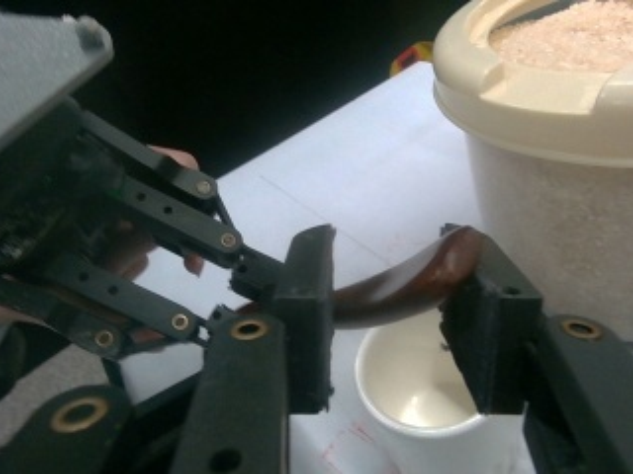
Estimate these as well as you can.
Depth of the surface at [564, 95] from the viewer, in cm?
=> 13.3 centimeters
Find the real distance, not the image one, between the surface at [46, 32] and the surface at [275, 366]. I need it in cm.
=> 11.0 centimeters
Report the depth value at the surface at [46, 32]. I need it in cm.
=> 11.6 centimeters
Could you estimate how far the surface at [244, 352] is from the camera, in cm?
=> 6.5 centimeters
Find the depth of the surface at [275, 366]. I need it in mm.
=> 62 millimeters
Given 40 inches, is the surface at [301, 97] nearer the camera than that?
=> No
